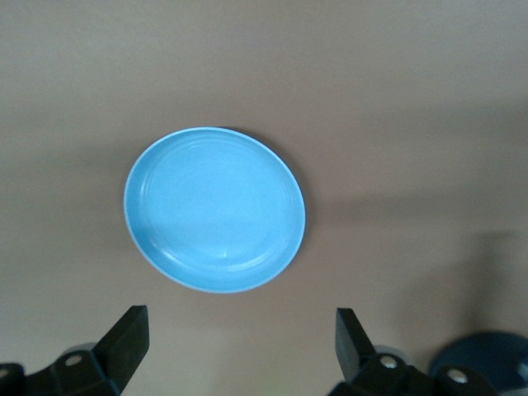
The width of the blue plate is 0.20 m.
